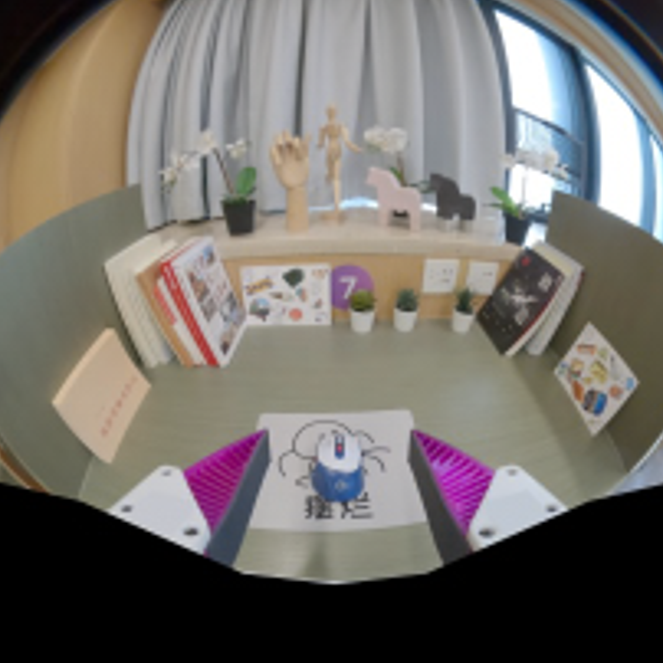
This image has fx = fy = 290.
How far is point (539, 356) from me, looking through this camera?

575mm

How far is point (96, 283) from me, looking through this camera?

406mm

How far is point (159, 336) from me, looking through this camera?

550mm

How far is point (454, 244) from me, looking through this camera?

613mm

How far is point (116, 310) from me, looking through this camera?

476mm

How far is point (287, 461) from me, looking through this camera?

400mm

